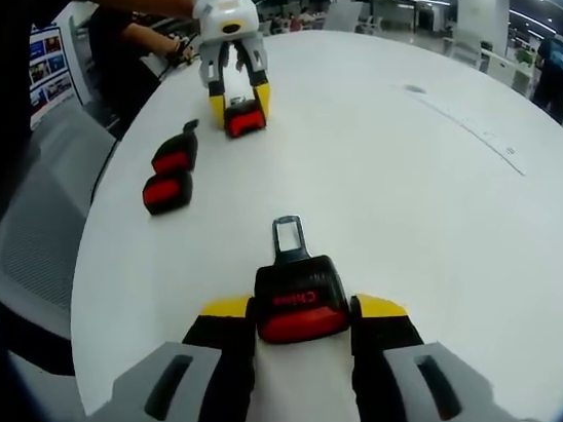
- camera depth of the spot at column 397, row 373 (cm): 4
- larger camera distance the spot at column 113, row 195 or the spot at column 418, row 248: spot at column 113, row 195
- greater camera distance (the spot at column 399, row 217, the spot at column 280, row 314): spot at column 399, row 217
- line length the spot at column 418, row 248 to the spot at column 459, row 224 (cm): 6
